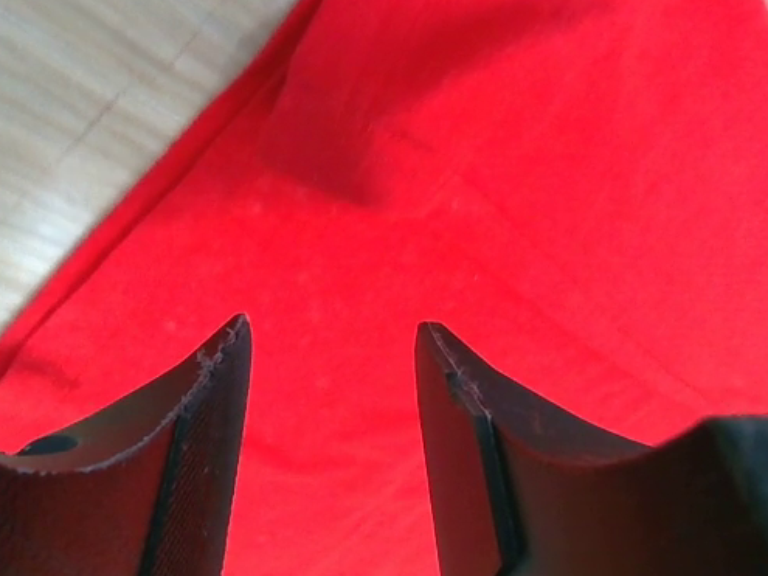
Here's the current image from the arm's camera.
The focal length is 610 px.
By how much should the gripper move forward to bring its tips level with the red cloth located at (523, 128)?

7.7 cm

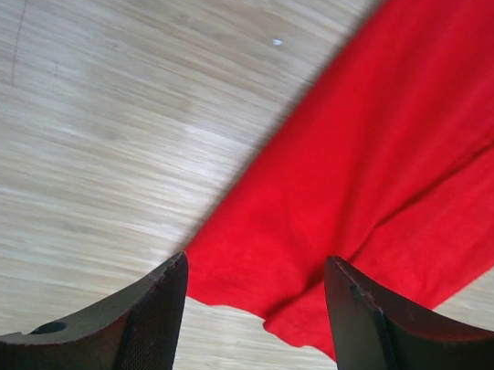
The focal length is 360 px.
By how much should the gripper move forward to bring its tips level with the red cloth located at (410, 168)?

8.7 cm

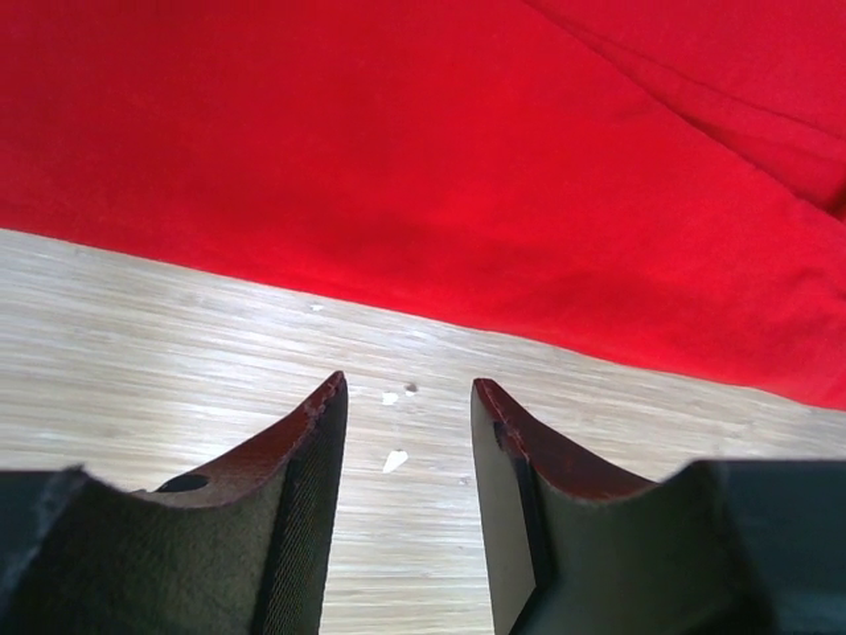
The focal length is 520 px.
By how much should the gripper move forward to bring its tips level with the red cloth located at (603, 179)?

9.4 cm

